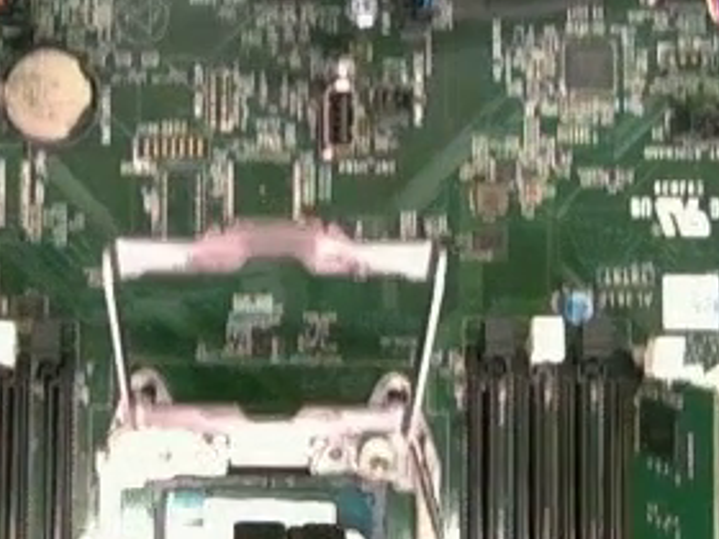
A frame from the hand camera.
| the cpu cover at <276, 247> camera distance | 23.0 cm. |
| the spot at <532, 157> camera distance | 23.6 cm. |
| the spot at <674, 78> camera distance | 23.9 cm. |
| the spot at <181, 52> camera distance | 22.7 cm. |
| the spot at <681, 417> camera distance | 21.5 cm. |
